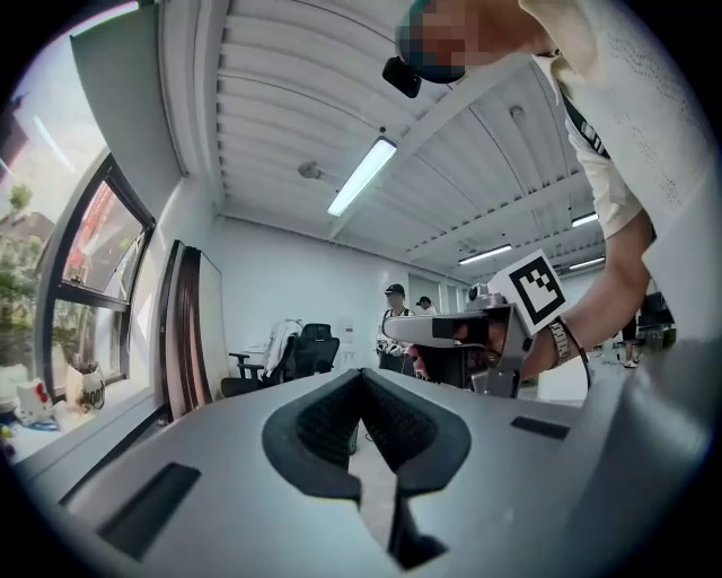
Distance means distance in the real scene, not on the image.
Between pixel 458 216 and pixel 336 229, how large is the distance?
2.018 metres

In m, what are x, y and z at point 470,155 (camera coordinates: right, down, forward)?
(1.262, -1.522, 1.455)

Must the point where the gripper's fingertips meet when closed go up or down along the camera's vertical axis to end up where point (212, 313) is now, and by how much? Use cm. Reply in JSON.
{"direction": "down", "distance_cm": 25.5}

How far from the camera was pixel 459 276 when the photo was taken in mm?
4584

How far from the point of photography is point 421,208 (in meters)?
2.334

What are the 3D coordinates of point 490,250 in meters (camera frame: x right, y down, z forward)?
(2.748, -0.806, 3.074)

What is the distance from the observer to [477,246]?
3.140m

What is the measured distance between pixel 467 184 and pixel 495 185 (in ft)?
1.402

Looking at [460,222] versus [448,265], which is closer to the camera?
[460,222]

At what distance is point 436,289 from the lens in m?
4.736

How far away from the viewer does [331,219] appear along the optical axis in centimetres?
275.5

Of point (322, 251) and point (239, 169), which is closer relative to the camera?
point (239, 169)

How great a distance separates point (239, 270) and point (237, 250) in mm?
369

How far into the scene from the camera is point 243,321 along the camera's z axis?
2291 mm

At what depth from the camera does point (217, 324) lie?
1821 mm

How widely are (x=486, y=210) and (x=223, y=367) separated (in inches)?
178.26

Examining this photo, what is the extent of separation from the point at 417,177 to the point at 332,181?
1.095 meters

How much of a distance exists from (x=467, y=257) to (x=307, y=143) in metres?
3.720

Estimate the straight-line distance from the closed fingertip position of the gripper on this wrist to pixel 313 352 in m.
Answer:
1.799

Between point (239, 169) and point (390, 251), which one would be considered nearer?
point (239, 169)

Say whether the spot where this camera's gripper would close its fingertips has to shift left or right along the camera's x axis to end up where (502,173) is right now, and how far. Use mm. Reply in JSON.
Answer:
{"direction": "right", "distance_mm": 1800}

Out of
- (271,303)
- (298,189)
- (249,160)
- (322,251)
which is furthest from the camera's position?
(322,251)

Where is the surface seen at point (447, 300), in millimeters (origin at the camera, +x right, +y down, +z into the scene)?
(2569, 384, 4737)

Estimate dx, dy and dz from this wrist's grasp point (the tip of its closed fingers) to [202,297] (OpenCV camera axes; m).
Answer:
(-1.662, 0.046, 1.297)

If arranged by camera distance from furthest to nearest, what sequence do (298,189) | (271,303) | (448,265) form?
(448,265) → (271,303) → (298,189)

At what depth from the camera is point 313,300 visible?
291.3 cm

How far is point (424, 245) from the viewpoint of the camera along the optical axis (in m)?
3.220
